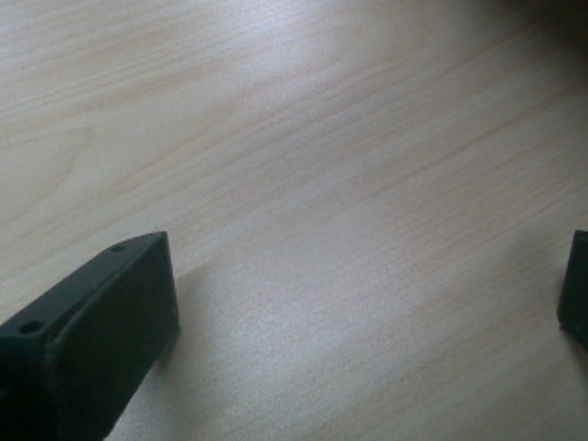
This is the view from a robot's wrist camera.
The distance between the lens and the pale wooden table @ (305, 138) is fourteen centimetres.
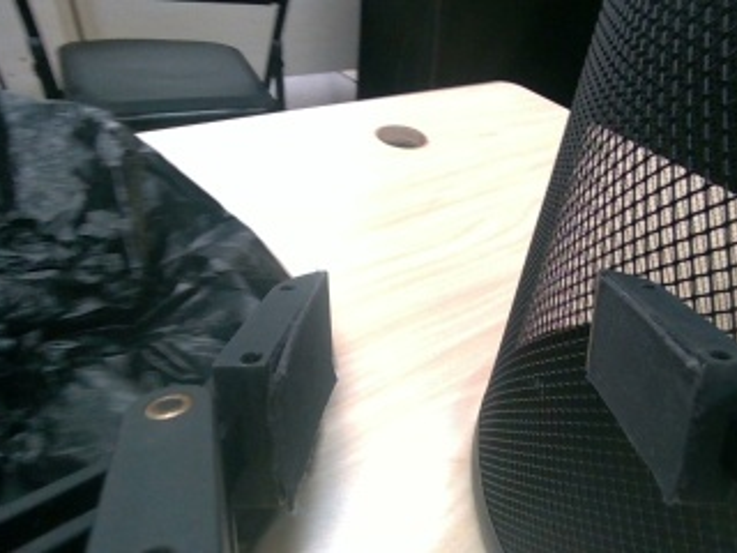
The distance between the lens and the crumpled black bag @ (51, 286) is twenty-one centimetres.
